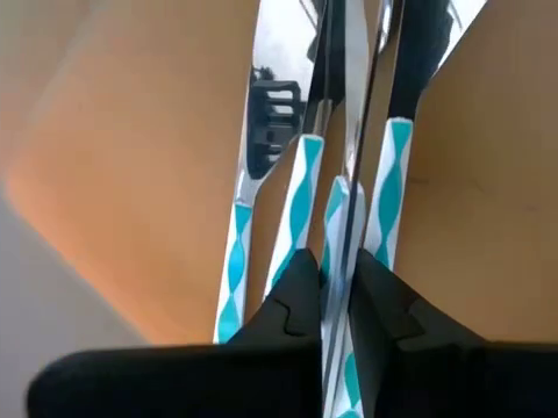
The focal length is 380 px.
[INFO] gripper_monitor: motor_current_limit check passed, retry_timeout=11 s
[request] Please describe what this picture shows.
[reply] The picture shows several metal utensils with teal-and-white patterned handles on an orange-brown surface, with the black jaws of a gripper in the foreground.
[request] What is the depth value of pixel column 204, row 81? Tell me briefly.
[reply] About 4.8 inches from the camera.
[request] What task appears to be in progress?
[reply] The gripper appears to be picking up or handling cutlery.
[request] Which is more close to camera, the silver utensil located at column 355, row 93 or pixel column 90, row 307? Tell me briefly.
[reply] The silver utensil located at column 355, row 93.
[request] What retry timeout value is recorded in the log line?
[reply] 11 s
